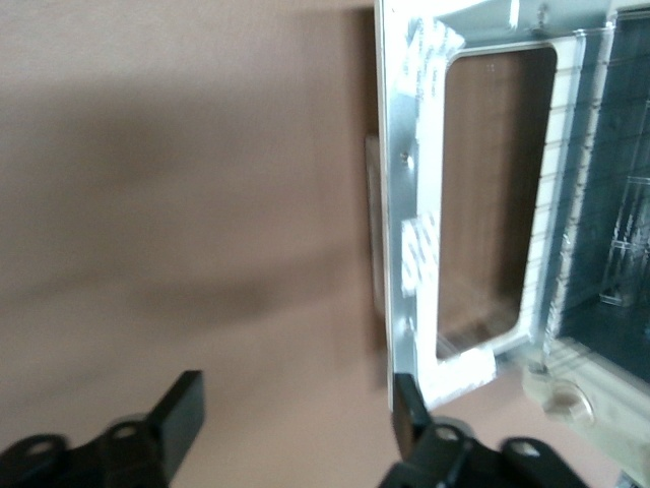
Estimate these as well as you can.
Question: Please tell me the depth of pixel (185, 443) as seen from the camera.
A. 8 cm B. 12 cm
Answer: B.

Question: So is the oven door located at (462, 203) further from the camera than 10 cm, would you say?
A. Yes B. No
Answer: A.

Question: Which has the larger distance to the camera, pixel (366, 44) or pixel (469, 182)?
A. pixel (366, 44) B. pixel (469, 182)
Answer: B.

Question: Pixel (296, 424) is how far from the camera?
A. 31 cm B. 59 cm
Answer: A.

